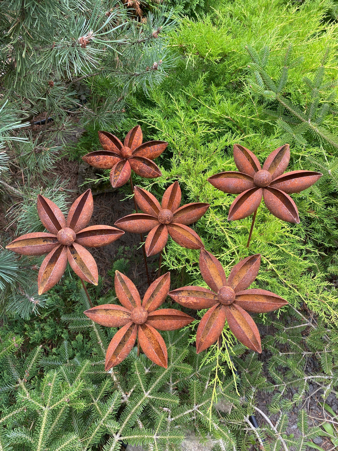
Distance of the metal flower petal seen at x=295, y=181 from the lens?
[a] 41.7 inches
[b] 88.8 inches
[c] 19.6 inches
[c] 19.6 inches
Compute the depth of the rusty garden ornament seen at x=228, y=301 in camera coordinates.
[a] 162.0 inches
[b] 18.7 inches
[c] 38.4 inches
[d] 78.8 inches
[b] 18.7 inches
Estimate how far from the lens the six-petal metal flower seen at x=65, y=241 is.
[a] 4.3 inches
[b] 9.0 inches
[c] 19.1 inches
[c] 19.1 inches
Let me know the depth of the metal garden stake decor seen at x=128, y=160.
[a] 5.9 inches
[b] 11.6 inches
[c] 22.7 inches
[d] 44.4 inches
[c] 22.7 inches
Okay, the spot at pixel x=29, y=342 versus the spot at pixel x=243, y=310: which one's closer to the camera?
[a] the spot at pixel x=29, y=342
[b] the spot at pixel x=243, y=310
[b] the spot at pixel x=243, y=310
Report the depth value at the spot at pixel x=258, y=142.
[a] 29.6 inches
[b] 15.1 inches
[a] 29.6 inches
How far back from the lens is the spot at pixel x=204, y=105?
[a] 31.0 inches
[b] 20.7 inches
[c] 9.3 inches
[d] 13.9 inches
[a] 31.0 inches
